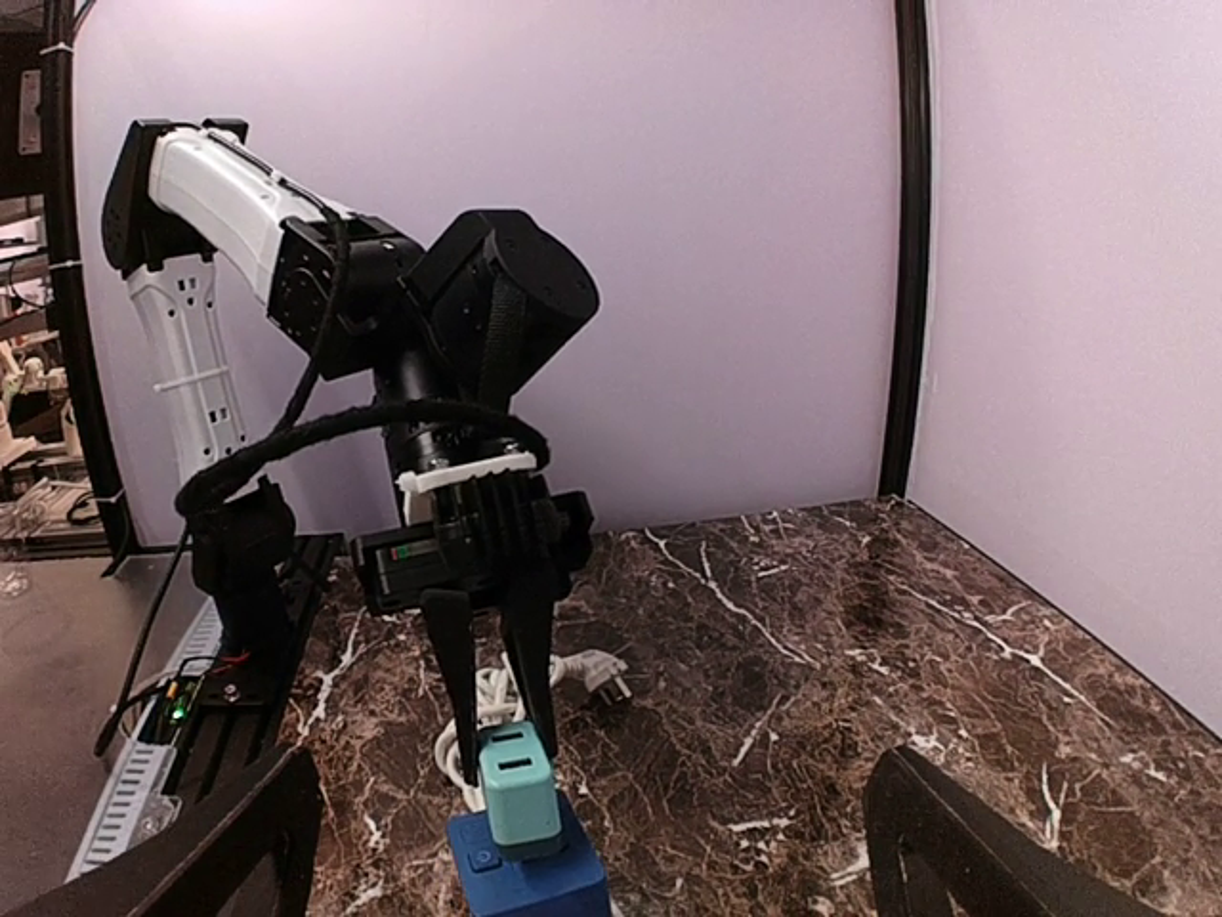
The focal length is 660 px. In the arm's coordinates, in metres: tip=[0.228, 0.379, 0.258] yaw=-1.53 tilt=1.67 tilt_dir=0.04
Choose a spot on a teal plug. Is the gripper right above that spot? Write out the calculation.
Teal plug: pixel (516, 768)
Going straight down, the gripper lands: below the picture
Offset right in the picture: about -0.030 m
Offset up in the picture: about 0.101 m
Picture right, in the arm's axes = (cos(yaw), sin(yaw)) = (cos(-1.53), sin(-1.53)) = (0.041, -0.999)
Picture up, in the arm's axes = (-sin(yaw), cos(yaw)) = (0.999, 0.041)
Move = offset right * picture right + offset up * picture up = -0.030 * (0.041, -0.999) + 0.101 * (0.999, 0.041) = (0.100, 0.034) m
Target = tip + move = (0.228, 0.379) + (0.100, 0.034) = (0.328, 0.413) m
Length of the move = sqrt(0.100^2 + 0.034^2) = 0.106 m
Lined up (within 0.02 m)? 0.106 >= 0.02, so no
